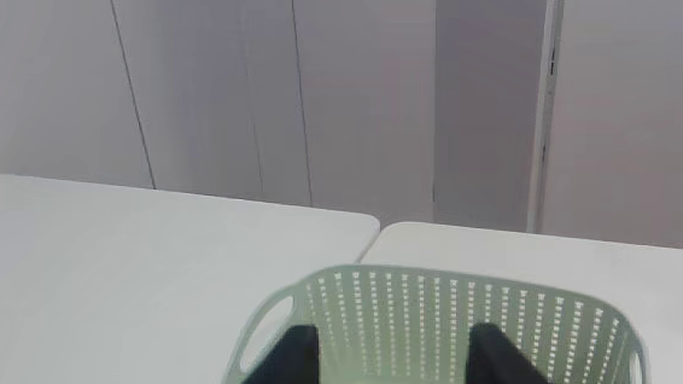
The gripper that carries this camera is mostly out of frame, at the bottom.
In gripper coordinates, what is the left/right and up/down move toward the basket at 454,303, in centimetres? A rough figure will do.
4 centimetres right and 13 centimetres down
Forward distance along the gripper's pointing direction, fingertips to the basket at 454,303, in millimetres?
roughly 250 millimetres
